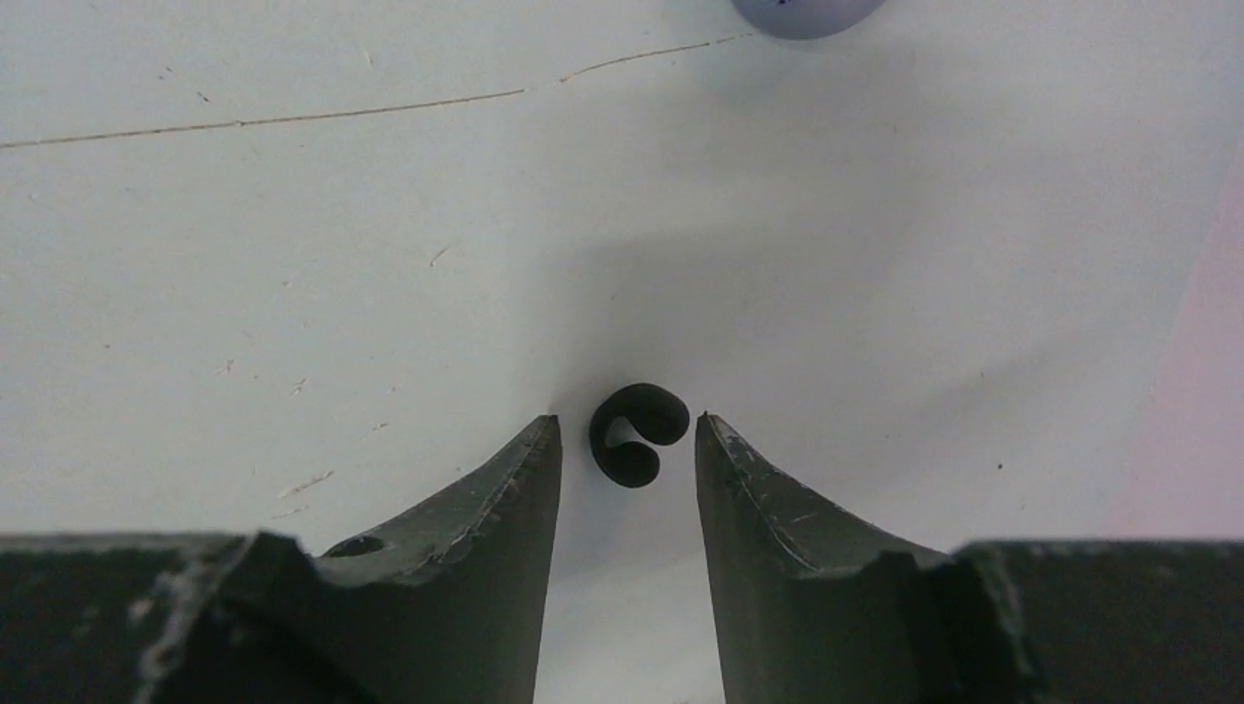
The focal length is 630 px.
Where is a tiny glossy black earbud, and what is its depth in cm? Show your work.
Location: (646, 404)
Endpoints: (604, 474), (663, 388)
Size in pixels = sqrt((663 - 604)**2 + (474 - 388)**2) = 104 px
Actual size ~ 2.6 cm
Distance = focal length * actual size / size in pixels = 630 * 2.6 / 104 = 15.8 cm
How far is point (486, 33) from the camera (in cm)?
11.5
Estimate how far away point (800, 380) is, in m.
0.198
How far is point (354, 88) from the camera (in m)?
0.106
